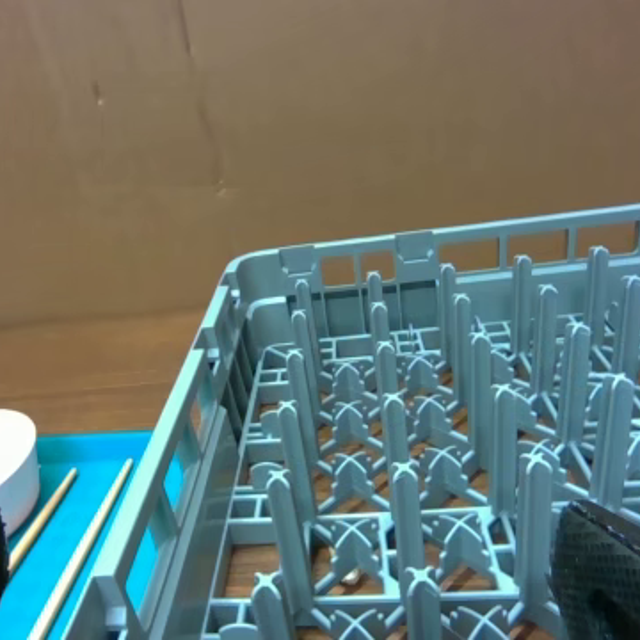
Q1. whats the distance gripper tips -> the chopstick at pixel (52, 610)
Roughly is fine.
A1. Approximately 27 centimeters.

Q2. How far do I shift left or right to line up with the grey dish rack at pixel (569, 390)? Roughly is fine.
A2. Right: 17 centimeters.

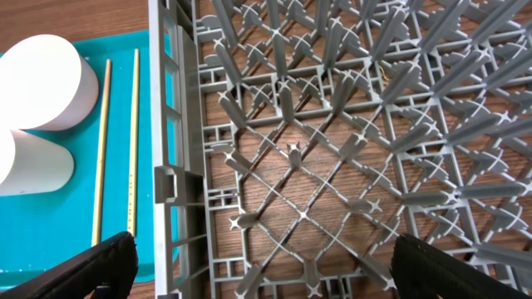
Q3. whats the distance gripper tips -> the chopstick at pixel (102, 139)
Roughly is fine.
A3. Approximately 32 centimeters.

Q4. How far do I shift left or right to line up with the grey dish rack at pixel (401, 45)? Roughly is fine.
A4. Right: 15 centimeters.

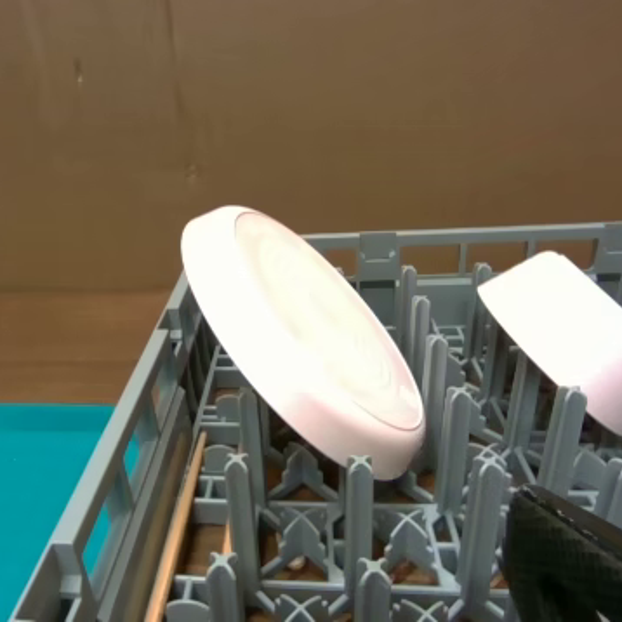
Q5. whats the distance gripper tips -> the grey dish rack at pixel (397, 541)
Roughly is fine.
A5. Approximately 22 centimeters.

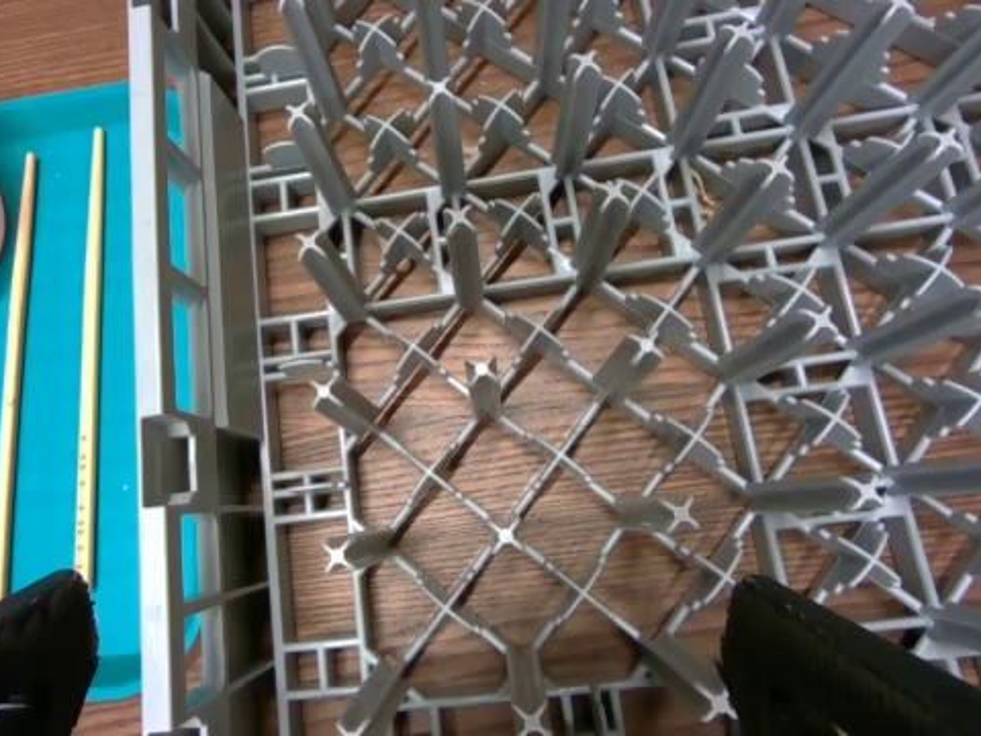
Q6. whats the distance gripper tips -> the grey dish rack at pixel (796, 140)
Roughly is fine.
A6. Approximately 30 centimeters.

